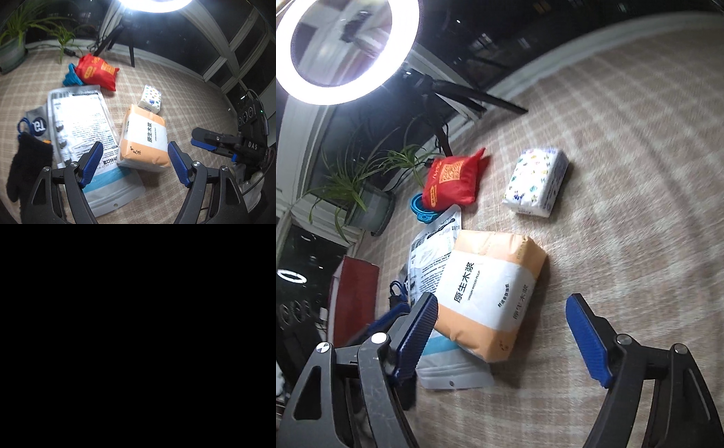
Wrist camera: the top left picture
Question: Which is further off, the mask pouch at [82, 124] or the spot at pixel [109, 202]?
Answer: the mask pouch at [82, 124]

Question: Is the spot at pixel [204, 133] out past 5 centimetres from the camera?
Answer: yes

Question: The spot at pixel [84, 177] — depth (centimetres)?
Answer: approx. 6.2 centimetres

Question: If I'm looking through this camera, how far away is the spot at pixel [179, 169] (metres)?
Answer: approx. 0.078 metres

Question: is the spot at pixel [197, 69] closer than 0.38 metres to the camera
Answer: no

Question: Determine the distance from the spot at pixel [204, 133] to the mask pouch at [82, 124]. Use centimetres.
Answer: approx. 18.9 centimetres

